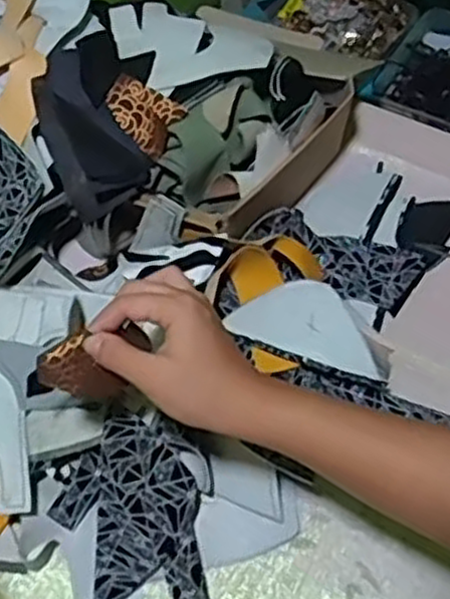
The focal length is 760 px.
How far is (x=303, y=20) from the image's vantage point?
3.215ft

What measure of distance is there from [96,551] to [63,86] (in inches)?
13.80

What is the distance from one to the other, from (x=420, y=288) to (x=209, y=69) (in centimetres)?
26.9

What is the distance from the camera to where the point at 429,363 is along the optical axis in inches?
26.49

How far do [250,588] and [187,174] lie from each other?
12.03 inches

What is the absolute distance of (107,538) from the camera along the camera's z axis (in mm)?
579

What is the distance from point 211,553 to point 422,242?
321 millimetres

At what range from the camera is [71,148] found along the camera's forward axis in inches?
23.70

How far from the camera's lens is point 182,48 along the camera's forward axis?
0.654m

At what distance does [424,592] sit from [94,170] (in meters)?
0.386

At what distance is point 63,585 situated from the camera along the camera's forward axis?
59.3 cm

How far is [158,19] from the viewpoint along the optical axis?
70.0 cm

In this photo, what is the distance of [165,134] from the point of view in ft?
1.988

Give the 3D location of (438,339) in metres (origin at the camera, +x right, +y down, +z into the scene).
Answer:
(0.181, 0.029, 0.682)

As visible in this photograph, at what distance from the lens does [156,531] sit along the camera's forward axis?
1.916ft

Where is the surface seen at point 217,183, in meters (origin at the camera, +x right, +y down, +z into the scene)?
(-0.007, -0.100, 0.635)

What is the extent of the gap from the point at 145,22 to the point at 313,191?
0.231 meters

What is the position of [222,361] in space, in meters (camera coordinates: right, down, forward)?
(-0.002, 0.033, 0.463)
